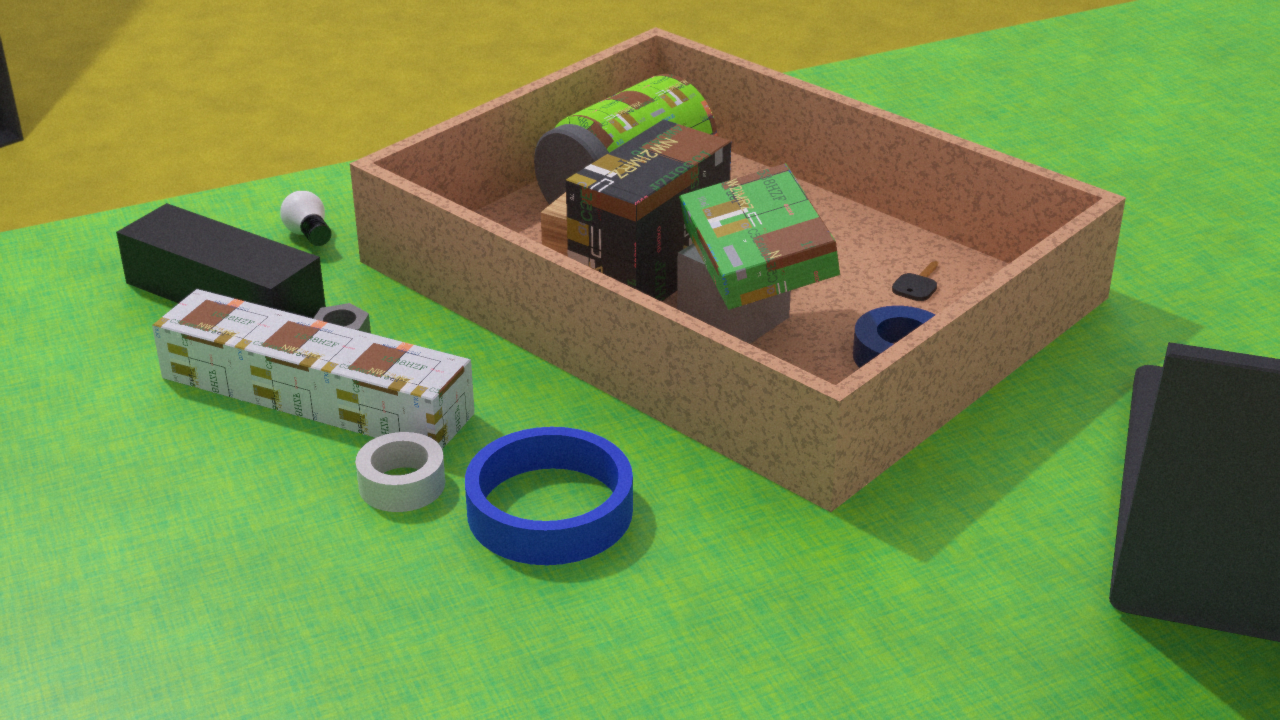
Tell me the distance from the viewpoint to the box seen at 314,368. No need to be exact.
Approximately 1001 mm.
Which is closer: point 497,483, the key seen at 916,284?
Point 497,483.
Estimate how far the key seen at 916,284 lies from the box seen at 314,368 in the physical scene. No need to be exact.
Approximately 399 mm.
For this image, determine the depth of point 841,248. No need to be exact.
Approximately 1185 mm.
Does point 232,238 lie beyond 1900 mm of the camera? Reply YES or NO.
NO.
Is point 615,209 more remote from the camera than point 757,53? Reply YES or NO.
NO.
